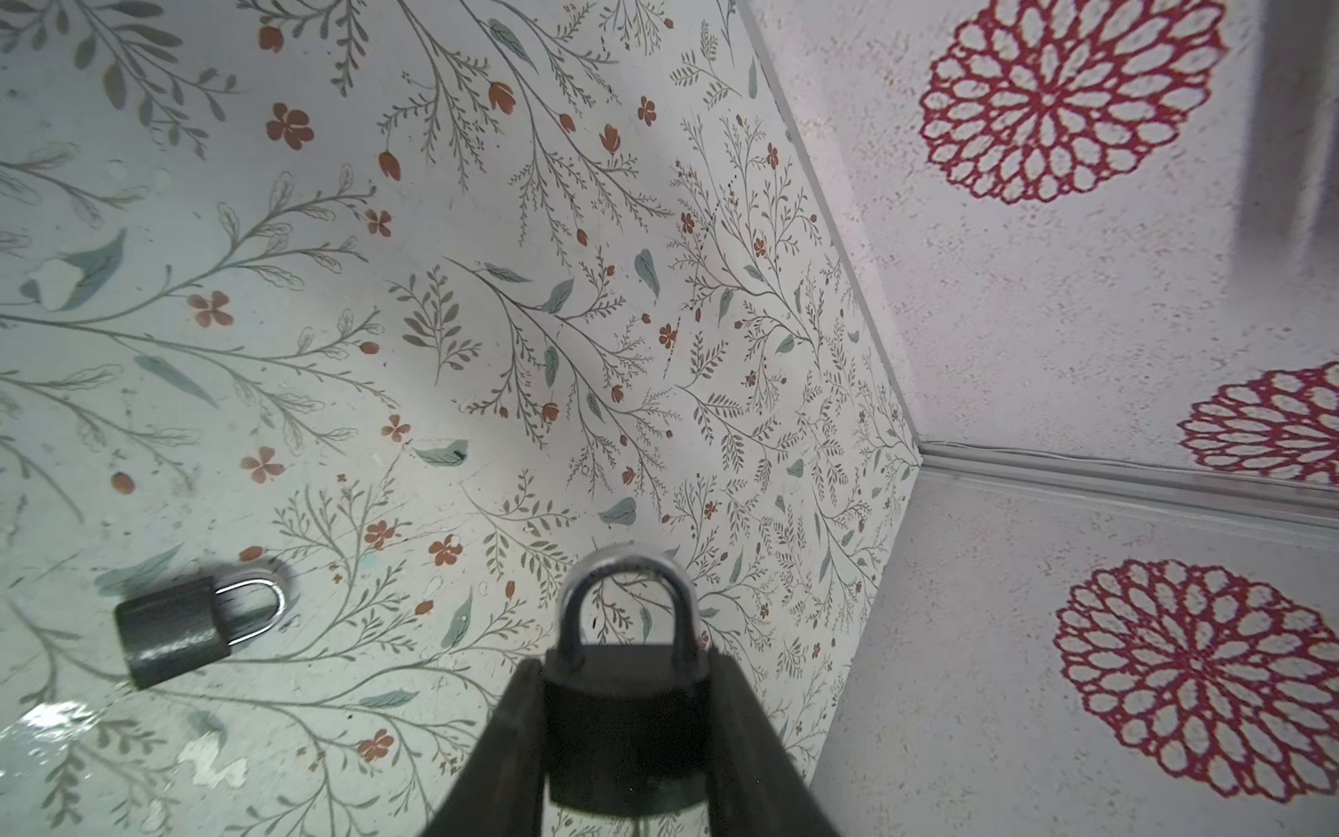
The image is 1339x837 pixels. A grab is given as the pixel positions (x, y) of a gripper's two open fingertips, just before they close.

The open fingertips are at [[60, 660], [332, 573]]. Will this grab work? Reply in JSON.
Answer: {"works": true}

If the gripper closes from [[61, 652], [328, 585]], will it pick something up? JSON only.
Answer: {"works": true}

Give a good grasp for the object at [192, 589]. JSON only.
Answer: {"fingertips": [[199, 548], [227, 675]]}

